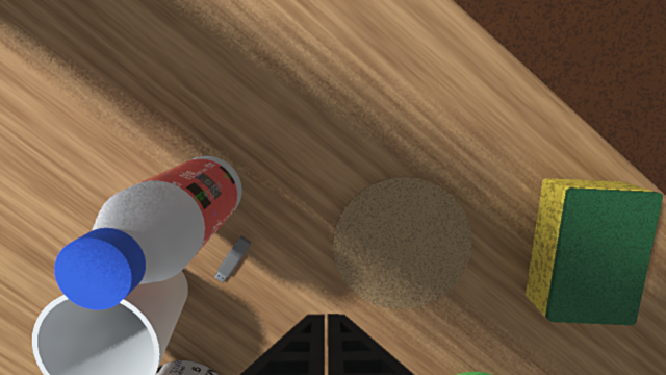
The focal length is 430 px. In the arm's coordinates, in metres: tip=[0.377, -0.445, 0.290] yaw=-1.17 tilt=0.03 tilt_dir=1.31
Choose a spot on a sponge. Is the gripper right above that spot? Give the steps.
Sponge: pixel (592, 250)
Where the gripper would land: (332, 173)
Gap right in the image ≈ 0.175 m
Gap up in the image ≈ -0.046 m
Image right, in the arm's axes = (cos(yaw), sin(yaw)) = (cos(-1.17), sin(-1.17)) = (0.390, -0.921)
Image up, in the arm's axes = (-sin(yaw), cos(yaw)) = (0.921, 0.390)
Move = gap right × image right + gap up × image up = 0.175 × (0.390, -0.921) + (-0.046) × (0.921, 0.390) = (0.026, -0.179) m
Goal = tip + move = (0.377, -0.445) + (0.026, -0.179) = (0.403, -0.624) m
Length of the move = √(0.026² + (-0.179)²) = 0.181 m
Lined up (within 0.02 m)? 0.181 ≥ 0.02, so no
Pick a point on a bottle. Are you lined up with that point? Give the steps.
Bottle: pixel (148, 232)
Where the gripper would land: (332, 173)
Gap right in the image ≈ -0.079 m
Gap up in the image ≈ -0.002 m
Image right, in the arm's axes = (cos(yaw), sin(yaw)) = (cos(-1.17), sin(-1.17)) = (0.390, -0.921)
Image up, in the arm's axes = (-sin(yaw), cos(yaw)) = (0.921, 0.390)
Move = gap right × image right + gap up × image up = -0.079 × (0.390, -0.921) + (-0.002) × (0.921, 0.390) = (-0.033, 0.072) m
Goal = tip + move = (0.377, -0.445) + (-0.033, 0.072) = (0.344, -0.373) m
Length of the move = √((-0.033)² + 0.072²) = 0.079 m
Lined up (within 0.02 m)? 0.079 ≥ 0.02, so no
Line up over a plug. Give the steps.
Plug: pixel (232, 258)
Where the gripper would land: (332, 173)
Gap right in the image ≈ -0.075 m
Gap up in the image ≈ -0.065 m
Image right, in the arm's axes = (cos(yaw), sin(yaw)) = (cos(-1.17), sin(-1.17)) = (0.390, -0.921)
Image up, in the arm's axes = (-sin(yaw), cos(yaw)) = (0.921, 0.390)
Move = gap right × image right + gap up × image up = -0.075 × (0.390, -0.921) + (-0.065) × (0.921, 0.390) = (-0.089, 0.044) m
Goal = tip + move = (0.377, -0.445) + (-0.089, 0.044) = (0.288, -0.401) m
Length of the move = √((-0.089)² + 0.044²) = 0.099 m
Lined up to begin with (within 0.02 m)? 0.099 ≥ 0.02, so no
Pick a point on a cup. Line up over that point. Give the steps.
Cup: pixel (110, 332)
Where the gripper would land: (332, 173)
Gap right in the image ≈ -0.158 m
Gap up in the image ≈ -0.110 m
Image right, in the arm's axes = (cos(yaw), sin(yaw)) = (cos(-1.17), sin(-1.17)) = (0.390, -0.921)
Image up, in the arm's axes = (-sin(yaw), cos(yaw)) = (0.921, 0.390)
Move = gap right × image right + gap up × image up = -0.158 × (0.390, -0.921) + (-0.110) × (0.921, 0.390) = (-0.163, 0.103) m
Goal = tip + move = (0.377, -0.445) + (-0.163, 0.103) = (0.214, -0.342) m
Length of the move = √((-0.163)² + 0.103²) = 0.193 m
Lined up to begin with (within 0.02 m)? 0.193 ≥ 0.02, so no
